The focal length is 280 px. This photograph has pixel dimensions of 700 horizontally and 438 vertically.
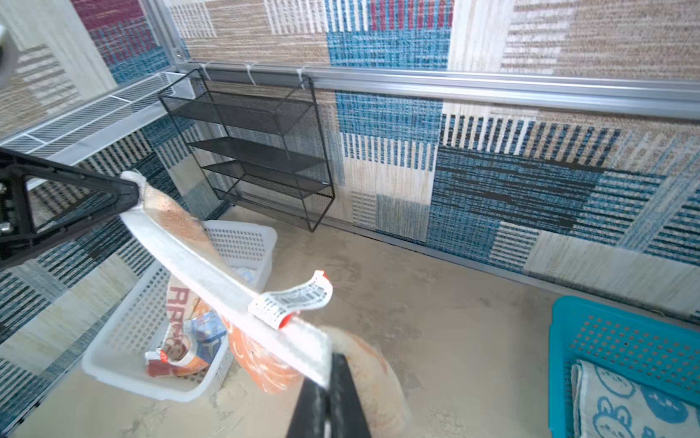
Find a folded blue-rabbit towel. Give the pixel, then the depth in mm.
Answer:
(647, 419), 449 mm

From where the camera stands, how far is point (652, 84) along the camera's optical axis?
1.215ft

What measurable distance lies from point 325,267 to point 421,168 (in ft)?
1.018

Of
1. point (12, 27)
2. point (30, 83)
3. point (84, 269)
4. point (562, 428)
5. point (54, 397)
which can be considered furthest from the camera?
point (84, 269)

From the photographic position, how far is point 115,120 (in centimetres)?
52.1

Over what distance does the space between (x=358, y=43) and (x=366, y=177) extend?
0.279m

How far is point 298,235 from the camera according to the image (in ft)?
2.560

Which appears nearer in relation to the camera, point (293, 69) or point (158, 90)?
point (293, 69)

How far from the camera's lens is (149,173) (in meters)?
0.692

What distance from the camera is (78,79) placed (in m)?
0.524

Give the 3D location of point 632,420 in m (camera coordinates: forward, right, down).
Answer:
(0.447, 0.404, 0.271)

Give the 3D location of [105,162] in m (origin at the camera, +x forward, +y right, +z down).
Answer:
(0.595, -0.555, -0.120)

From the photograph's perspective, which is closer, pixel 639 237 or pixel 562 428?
pixel 562 428

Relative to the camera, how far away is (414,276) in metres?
0.661

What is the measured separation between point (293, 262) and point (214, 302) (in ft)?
2.010

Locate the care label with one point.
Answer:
[293, 302]

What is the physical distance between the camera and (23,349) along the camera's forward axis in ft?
1.760

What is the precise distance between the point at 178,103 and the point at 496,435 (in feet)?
2.617

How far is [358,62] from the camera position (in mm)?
518
